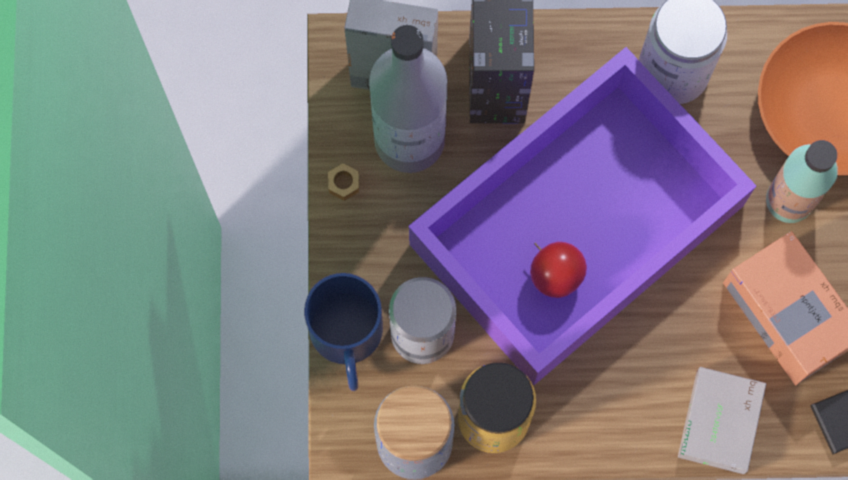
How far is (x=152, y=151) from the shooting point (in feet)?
7.108

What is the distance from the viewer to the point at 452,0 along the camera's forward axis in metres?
3.022

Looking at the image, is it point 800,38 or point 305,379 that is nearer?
point 800,38

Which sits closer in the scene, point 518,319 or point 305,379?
point 518,319

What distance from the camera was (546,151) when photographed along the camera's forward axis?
1.969 meters

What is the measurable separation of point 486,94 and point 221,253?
43.79 inches

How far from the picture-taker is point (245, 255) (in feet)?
9.560

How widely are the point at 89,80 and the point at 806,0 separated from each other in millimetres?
1607

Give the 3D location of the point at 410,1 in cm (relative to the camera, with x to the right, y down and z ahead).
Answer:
(-2.2, -39.4, 302.2)

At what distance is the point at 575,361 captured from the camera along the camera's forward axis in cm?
191.5

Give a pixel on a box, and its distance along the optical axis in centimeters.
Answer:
(722, 420), 187.3 centimeters

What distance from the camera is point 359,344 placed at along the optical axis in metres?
1.832

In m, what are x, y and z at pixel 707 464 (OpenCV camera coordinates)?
(0.292, 0.231, 1.885)

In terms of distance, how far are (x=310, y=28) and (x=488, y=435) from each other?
51.4 cm

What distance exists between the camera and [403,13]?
182.3 cm

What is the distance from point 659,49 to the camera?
187.1 cm

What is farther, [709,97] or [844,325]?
[709,97]

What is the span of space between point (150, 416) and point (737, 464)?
681 mm
